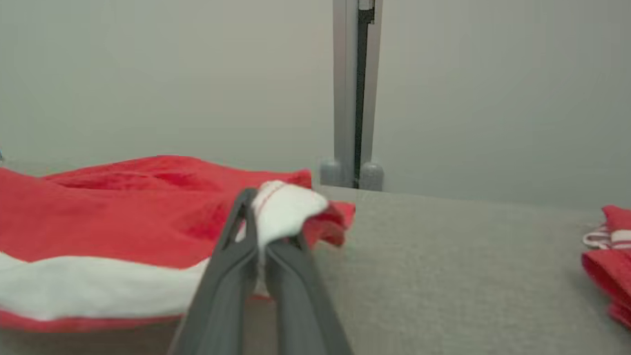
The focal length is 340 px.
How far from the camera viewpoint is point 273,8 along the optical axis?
1.698 feet

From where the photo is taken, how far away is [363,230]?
0.27 m

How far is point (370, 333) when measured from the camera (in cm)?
18.9

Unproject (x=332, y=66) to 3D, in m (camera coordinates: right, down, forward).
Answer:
(0.026, -0.176, 0.547)

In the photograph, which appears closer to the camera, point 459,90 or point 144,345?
point 144,345

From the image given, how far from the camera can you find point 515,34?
478 mm

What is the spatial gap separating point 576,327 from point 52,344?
0.960 feet

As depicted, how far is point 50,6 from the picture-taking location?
1.922 ft

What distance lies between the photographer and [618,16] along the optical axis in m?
0.45

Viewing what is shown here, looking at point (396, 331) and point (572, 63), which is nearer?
point (396, 331)

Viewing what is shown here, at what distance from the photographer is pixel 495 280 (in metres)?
0.23

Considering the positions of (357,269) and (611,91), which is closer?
(357,269)

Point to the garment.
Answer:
(101, 210)

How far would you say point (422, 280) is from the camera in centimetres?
22.6

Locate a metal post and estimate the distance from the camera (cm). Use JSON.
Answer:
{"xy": [357, 60], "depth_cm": 54.6}

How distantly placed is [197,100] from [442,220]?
502 millimetres

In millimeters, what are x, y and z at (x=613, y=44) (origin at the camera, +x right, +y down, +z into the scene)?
(371, -166, 462)

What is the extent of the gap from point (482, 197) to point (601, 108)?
7.77 inches

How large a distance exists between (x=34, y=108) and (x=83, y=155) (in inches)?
6.28
